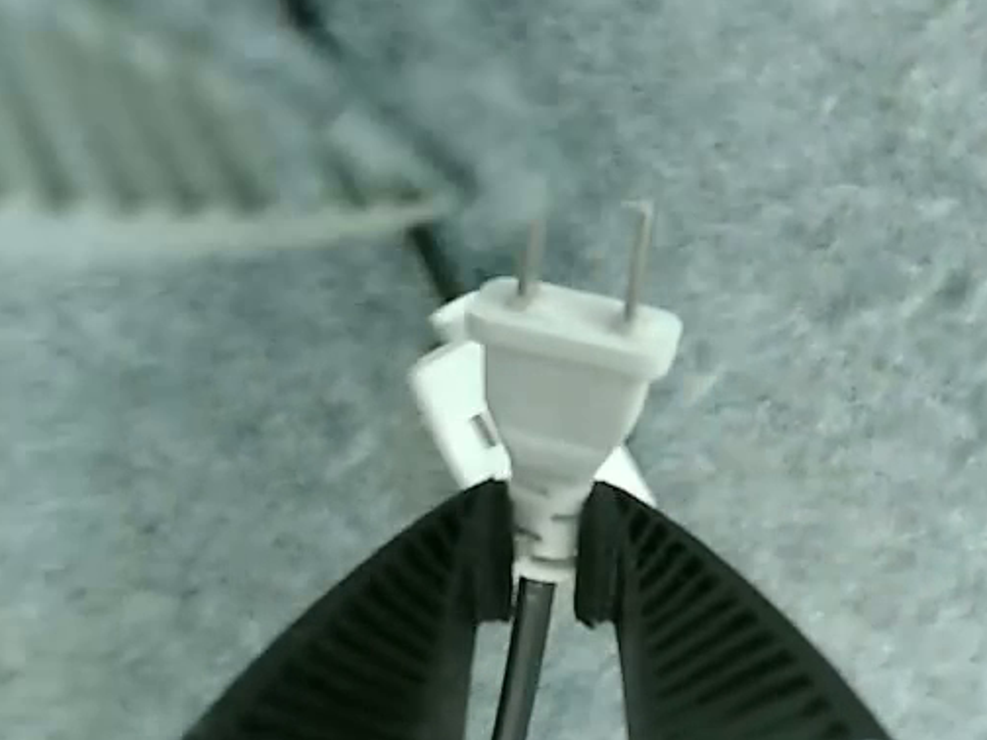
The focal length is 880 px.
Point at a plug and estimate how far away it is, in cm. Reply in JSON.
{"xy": [574, 359], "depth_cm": 11.1}
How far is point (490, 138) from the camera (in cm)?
18.1
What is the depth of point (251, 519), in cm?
17.7
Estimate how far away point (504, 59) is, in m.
0.181
